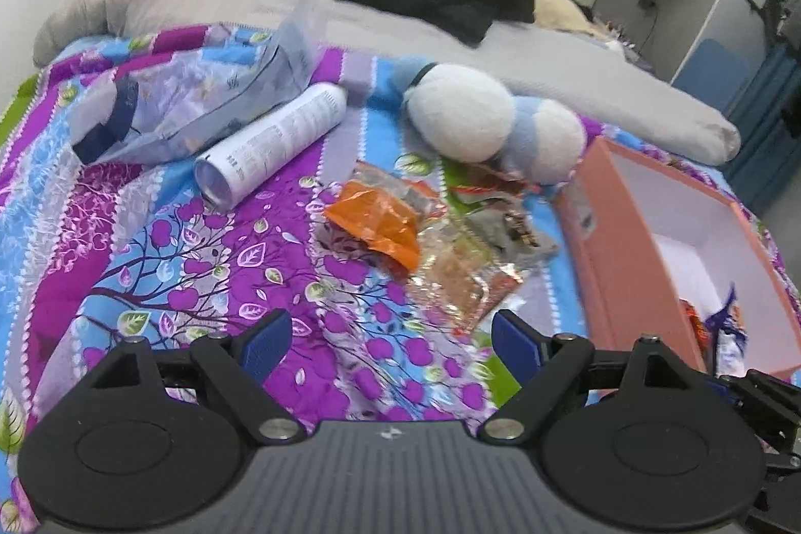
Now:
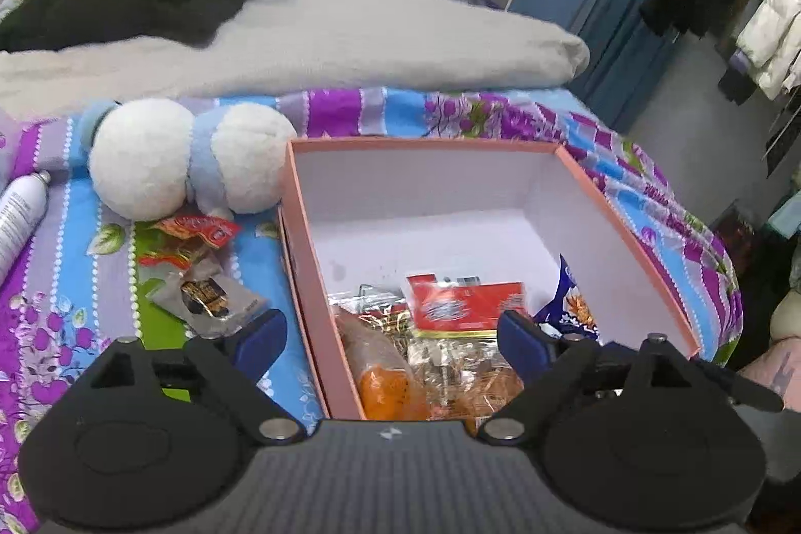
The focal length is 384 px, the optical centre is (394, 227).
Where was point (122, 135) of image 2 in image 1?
[465, 86]
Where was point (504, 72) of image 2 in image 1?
[683, 141]
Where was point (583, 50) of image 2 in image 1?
[736, 138]
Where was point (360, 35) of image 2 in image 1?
[589, 80]
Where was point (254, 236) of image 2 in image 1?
[537, 202]
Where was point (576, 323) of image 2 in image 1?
[736, 326]
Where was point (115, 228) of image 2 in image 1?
[421, 158]
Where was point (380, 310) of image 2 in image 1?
hidden
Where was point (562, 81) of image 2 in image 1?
[718, 162]
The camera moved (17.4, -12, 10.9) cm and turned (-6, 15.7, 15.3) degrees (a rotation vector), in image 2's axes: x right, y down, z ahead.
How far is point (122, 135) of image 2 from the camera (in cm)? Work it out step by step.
Same point in image 1: (465, 86)
Lens distortion: too large to triangulate
Depth by eye ~ 29.0 cm
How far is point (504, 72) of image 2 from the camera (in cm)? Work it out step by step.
Same point in image 1: (683, 141)
Lens distortion: too large to triangulate
Depth by eye ~ 73.8 cm
